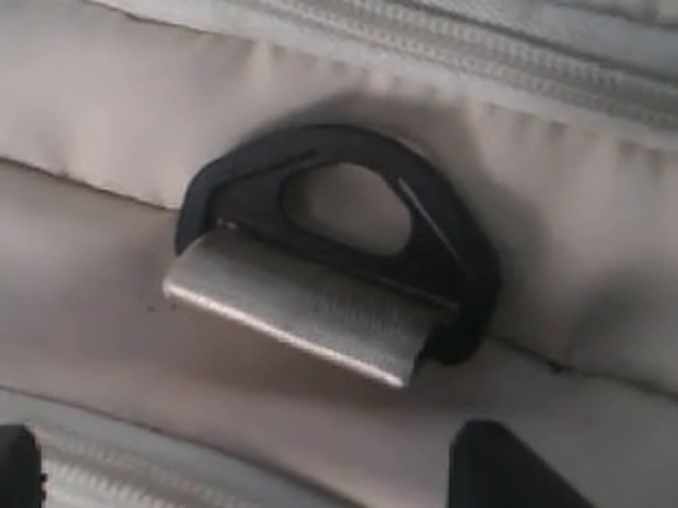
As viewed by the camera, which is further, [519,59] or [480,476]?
[519,59]

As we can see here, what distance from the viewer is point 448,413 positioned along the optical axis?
15.8 cm

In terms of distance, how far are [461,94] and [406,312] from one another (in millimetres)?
32

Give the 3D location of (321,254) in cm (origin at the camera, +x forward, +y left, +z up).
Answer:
(16.1, 0.3, 0.0)

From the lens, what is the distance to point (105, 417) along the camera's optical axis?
166mm

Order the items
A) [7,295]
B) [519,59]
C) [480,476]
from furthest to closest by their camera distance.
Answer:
[7,295], [519,59], [480,476]

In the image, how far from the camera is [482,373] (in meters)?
0.160

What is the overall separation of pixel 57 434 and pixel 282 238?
47 millimetres

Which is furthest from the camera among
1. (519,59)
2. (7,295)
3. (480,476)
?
(7,295)

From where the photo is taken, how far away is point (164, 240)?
0.174 meters

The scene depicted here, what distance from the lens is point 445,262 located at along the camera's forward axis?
153 millimetres

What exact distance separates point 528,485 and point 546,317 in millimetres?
58

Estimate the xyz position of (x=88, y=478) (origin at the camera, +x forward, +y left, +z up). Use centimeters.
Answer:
(16.1, 3.8, -3.4)

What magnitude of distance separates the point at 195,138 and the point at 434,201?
4.1cm

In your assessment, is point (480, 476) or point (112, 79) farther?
point (112, 79)

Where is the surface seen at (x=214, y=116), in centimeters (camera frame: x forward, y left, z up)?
(16.5, 1.9, 2.1)

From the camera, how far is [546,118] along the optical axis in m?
0.145

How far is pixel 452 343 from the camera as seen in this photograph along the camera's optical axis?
15.8cm

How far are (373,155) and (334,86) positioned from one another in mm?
14

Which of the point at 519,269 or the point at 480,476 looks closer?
the point at 480,476

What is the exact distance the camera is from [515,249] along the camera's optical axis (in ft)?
0.504

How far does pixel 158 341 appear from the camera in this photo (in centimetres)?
16.9

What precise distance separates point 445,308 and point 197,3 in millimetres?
59
